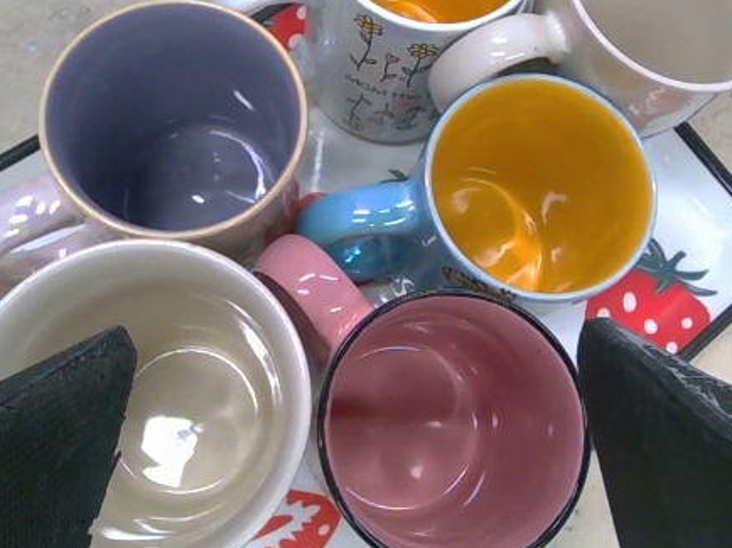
1. If the arm picks up objects in order from the left of the image to the right, which does it grab first, the purple-lined cup at column 171, row 100 or the pink cup at column 454, row 449?
the purple-lined cup
2. Moving the pink cup at column 454, row 449 only sideways to close the gap with the purple-lined cup at column 171, row 100, does it go left or right?
left
